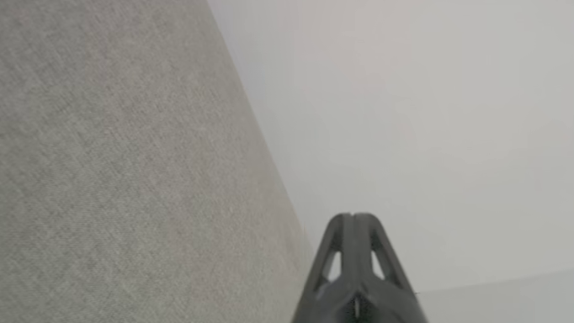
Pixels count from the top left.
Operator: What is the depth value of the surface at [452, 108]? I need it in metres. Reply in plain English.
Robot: Measured from the camera, the surface at [452, 108] is 0.595 metres away.
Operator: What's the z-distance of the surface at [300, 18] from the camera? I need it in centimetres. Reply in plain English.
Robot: From the viewpoint of this photo, the surface at [300, 18] is 58.5 centimetres away.
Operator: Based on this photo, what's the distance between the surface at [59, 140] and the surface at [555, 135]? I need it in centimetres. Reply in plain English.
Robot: The surface at [59, 140] and the surface at [555, 135] are 61.2 centimetres apart.
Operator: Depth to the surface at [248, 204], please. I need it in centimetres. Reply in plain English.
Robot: Looking through the camera, the surface at [248, 204] is about 37.8 centimetres away.
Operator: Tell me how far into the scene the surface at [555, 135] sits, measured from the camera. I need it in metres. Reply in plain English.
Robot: The surface at [555, 135] is at a depth of 0.562 metres.
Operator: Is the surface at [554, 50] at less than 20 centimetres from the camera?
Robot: No
